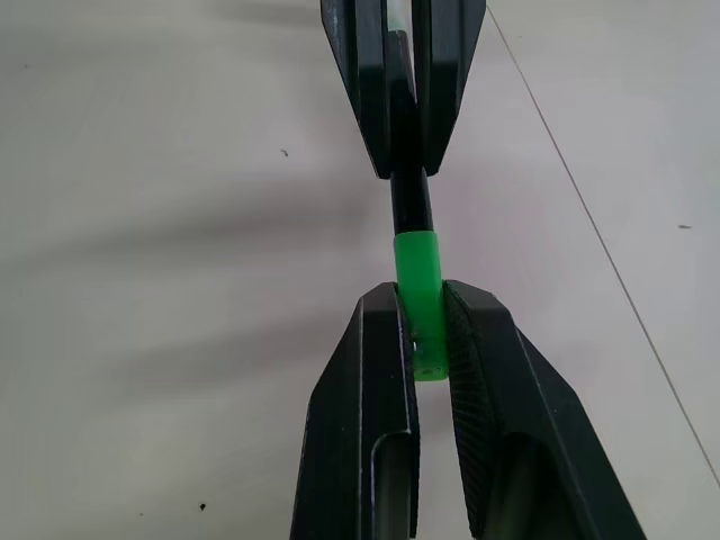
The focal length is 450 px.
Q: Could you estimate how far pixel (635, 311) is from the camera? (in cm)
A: 21 centimetres
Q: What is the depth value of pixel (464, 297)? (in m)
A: 0.08 metres
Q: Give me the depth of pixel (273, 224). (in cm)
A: 17 centimetres
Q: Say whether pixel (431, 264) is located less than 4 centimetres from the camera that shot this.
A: no
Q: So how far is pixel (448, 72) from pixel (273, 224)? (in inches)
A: 4 inches
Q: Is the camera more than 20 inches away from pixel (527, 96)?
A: no
